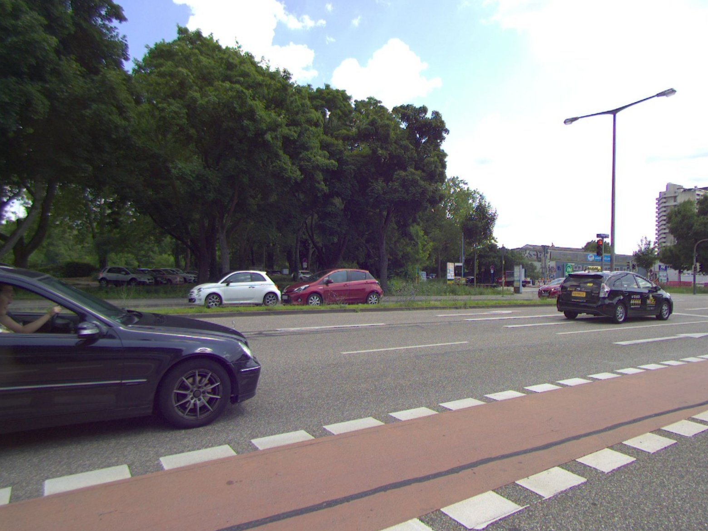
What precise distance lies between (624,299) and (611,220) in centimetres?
1161

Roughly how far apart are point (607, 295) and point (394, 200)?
1579 cm

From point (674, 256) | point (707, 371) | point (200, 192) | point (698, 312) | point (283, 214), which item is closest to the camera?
point (707, 371)

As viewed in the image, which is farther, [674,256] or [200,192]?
[674,256]

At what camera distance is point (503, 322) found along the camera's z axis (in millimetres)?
12162

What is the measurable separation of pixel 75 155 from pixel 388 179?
59.4 feet

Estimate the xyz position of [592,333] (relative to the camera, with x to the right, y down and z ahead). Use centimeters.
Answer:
(557, 153, 1028)

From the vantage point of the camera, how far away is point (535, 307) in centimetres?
1680

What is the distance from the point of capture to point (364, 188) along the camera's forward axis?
87.1ft

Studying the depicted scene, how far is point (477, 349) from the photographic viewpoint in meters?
8.08

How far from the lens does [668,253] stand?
210 ft

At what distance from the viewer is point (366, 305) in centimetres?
1521

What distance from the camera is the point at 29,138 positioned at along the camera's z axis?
19433 millimetres

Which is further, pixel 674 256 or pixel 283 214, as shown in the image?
pixel 674 256

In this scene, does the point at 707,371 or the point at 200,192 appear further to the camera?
the point at 200,192

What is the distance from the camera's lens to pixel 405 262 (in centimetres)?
5233

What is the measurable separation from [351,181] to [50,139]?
14812mm

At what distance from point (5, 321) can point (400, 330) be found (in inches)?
308

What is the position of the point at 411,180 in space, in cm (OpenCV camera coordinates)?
(329, -462, 2545)

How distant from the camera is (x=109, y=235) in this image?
52275 millimetres

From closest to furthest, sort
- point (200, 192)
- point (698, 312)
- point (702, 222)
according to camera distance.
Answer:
point (698, 312), point (200, 192), point (702, 222)

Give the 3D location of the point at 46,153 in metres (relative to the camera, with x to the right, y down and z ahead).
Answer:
(-13.08, -4.59, 19.49)

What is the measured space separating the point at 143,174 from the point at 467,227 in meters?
22.2
